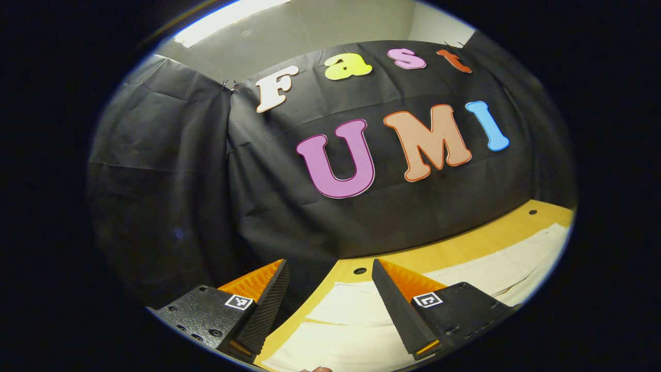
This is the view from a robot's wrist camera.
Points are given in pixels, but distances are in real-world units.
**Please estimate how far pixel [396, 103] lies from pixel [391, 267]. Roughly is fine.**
68 cm

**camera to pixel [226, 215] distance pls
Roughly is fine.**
66 cm

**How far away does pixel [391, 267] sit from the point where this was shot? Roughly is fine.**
12 cm

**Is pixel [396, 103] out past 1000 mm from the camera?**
Nope

